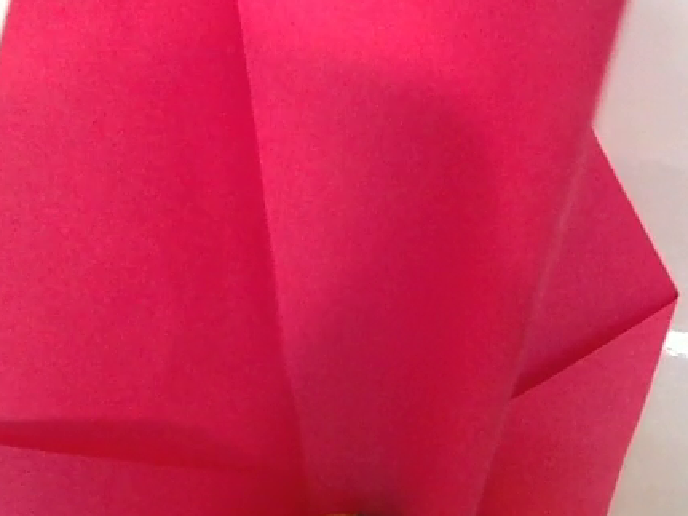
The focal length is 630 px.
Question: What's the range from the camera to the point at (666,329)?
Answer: 86 millimetres

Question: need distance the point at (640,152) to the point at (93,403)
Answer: 84 millimetres

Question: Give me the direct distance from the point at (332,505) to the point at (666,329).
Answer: 54 millimetres

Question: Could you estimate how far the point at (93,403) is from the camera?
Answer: 90 millimetres

